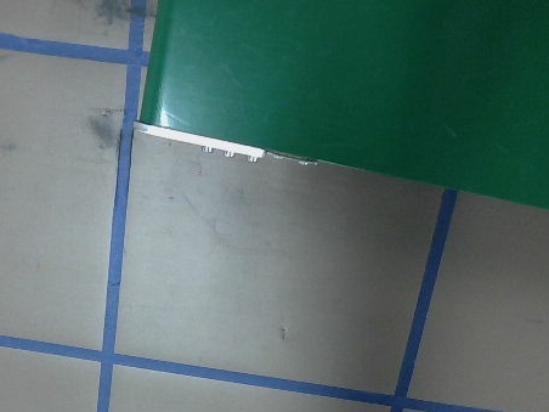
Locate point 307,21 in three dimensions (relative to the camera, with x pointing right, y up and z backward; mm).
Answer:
(19, 105, -326)

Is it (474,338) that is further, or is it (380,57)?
(474,338)

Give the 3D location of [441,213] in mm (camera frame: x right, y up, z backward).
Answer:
(124, -6, -428)

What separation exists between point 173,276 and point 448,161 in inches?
8.69

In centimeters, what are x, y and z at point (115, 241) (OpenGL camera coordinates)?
(-12.3, -2.7, -42.9)

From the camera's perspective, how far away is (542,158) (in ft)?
1.13

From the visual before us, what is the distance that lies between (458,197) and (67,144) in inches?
11.52

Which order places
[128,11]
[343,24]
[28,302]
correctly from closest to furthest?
[343,24]
[128,11]
[28,302]

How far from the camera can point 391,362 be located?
453 millimetres

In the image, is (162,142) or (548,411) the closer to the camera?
(162,142)

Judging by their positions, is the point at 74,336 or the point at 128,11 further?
the point at 74,336

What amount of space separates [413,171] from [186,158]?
0.17m

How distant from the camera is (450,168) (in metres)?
0.34

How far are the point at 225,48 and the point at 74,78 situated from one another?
0.14m

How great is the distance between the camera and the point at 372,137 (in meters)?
0.34

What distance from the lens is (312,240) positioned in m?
0.43

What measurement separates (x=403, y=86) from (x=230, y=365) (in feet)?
0.84

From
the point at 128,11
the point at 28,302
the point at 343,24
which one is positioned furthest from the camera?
the point at 28,302

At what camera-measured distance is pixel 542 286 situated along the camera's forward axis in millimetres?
441

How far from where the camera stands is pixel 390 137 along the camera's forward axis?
13.36 inches

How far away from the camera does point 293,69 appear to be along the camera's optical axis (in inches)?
12.99

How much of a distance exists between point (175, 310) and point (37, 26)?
0.769ft

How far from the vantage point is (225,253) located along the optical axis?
43.2cm
